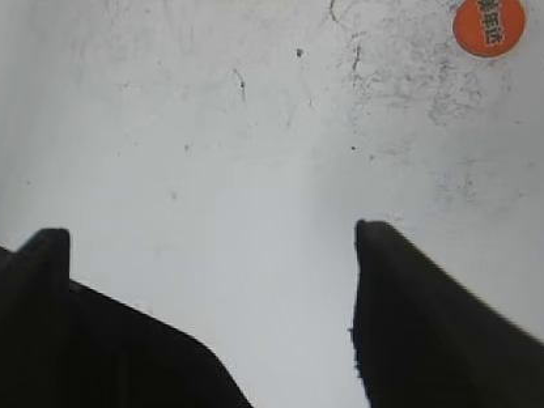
Please report the distance between the lens and the orange disc at (489, 22). Use m. A rough figure will do.
0.29 meters

Which one's nearer, the spot at pixel (424, 377) or the spot at pixel (362, 139)?
the spot at pixel (424, 377)

Between the spot at pixel (445, 334) and the spot at pixel (420, 111), which is further from where the shot was taken?
the spot at pixel (420, 111)

Distance of the spot at pixel (221, 365) from the lens in m? A rough figure will do.
0.35 meters

Less than 0.2 meters between the lens and the spot at pixel (412, 288)?
yes

How far does the spot at pixel (424, 377) sit from the orange disc at (489, 22) in m? A rough figure will do.
0.24 meters

